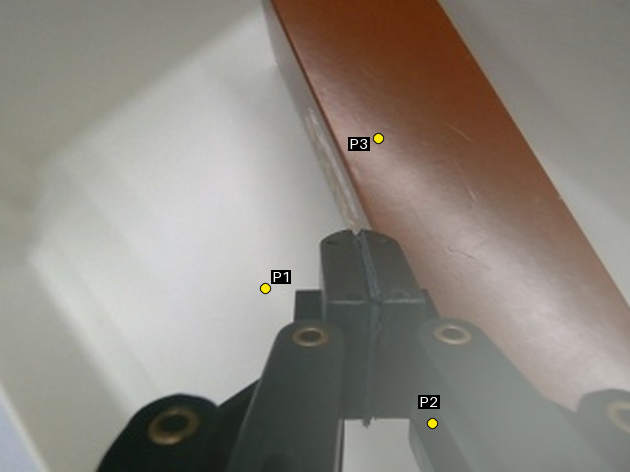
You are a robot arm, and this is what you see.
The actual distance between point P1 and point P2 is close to 10.3 cm.
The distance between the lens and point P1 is 16.5 cm.
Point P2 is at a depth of 7.0 cm.
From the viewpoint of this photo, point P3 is 12.3 cm away.
